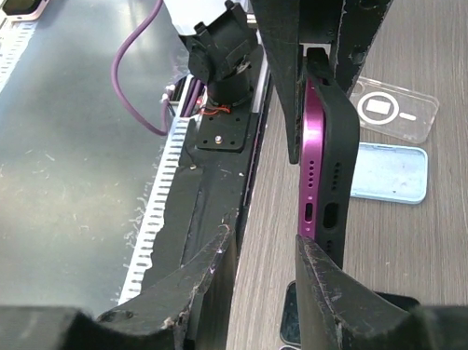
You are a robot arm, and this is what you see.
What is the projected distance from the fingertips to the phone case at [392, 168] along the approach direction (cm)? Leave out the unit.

27.3

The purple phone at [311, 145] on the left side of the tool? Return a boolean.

false

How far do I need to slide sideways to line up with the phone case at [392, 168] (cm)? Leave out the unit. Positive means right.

15.6

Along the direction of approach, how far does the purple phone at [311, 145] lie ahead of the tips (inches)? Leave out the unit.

0.8

